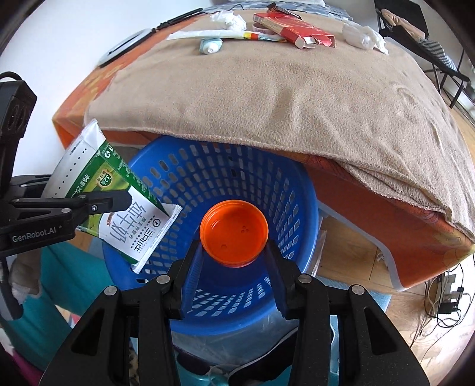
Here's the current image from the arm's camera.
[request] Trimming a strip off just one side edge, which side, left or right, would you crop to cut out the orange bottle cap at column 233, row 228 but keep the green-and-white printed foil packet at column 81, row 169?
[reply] right
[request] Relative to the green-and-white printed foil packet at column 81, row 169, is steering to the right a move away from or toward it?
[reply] away from
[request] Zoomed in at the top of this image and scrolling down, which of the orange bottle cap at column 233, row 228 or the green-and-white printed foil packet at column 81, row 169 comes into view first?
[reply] the green-and-white printed foil packet
